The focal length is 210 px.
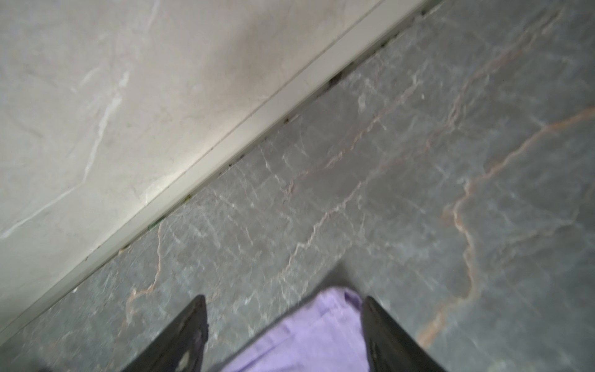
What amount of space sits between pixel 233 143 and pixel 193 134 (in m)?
0.033

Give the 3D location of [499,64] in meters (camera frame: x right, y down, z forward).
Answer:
(0.119, -0.063, 0.115)

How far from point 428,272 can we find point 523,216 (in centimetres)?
5.3

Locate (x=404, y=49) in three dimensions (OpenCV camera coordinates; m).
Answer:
(0.077, -0.082, 0.133)

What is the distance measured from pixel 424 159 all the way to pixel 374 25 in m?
0.092

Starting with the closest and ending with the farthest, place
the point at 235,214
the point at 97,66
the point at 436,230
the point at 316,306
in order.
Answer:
1. the point at 97,66
2. the point at 436,230
3. the point at 316,306
4. the point at 235,214

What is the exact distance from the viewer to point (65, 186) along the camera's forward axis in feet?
0.514

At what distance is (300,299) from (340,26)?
188 mm

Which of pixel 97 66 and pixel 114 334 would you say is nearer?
pixel 97 66

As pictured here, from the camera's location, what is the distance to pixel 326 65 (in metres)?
0.152

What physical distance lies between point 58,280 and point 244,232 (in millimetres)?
303

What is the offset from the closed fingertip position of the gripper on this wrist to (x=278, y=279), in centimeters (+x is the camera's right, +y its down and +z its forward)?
(-0.3, 1.5, 6.2)

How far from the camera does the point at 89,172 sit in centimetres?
15.7

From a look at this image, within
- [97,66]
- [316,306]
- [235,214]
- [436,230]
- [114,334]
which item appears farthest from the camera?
[114,334]

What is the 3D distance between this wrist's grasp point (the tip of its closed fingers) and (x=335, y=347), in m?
0.076

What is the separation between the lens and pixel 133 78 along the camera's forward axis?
0.377ft

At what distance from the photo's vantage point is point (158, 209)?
212 millimetres

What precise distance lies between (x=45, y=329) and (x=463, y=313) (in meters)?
0.461

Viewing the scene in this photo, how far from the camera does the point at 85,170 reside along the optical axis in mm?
153

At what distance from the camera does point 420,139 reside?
0.417 ft

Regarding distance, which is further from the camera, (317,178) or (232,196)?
(232,196)

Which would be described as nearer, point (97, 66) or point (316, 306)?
point (97, 66)

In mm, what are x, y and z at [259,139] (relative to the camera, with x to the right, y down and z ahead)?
(-20, -36, 170)

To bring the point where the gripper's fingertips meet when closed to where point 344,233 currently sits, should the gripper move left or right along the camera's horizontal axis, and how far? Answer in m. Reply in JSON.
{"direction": "right", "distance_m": 0.041}

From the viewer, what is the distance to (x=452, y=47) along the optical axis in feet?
0.405

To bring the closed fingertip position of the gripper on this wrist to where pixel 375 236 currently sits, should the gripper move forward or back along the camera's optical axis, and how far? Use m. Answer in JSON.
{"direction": "forward", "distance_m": 0.039}

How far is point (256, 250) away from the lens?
165 mm
